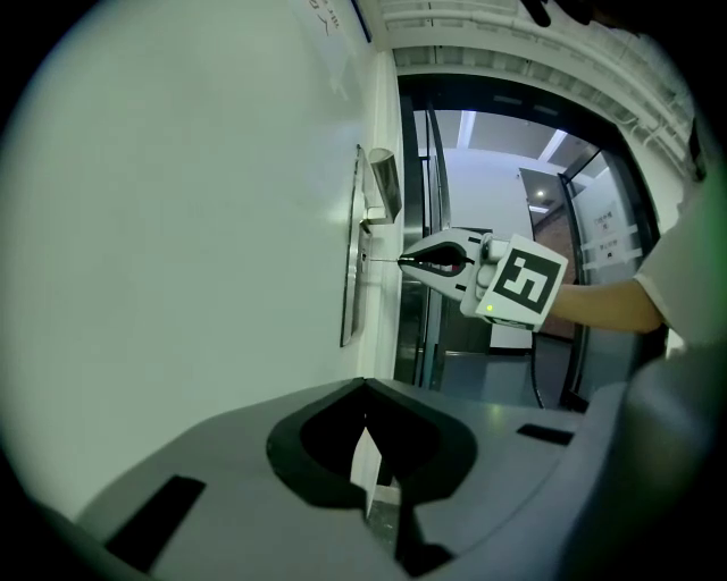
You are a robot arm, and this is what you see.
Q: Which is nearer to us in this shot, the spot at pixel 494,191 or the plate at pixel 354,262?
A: plate at pixel 354,262
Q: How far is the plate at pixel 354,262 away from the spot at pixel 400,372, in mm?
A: 499
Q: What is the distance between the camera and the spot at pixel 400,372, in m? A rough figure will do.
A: 0.58
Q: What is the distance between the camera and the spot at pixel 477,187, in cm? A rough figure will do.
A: 288
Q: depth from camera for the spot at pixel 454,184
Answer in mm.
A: 2987
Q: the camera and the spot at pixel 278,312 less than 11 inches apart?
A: yes
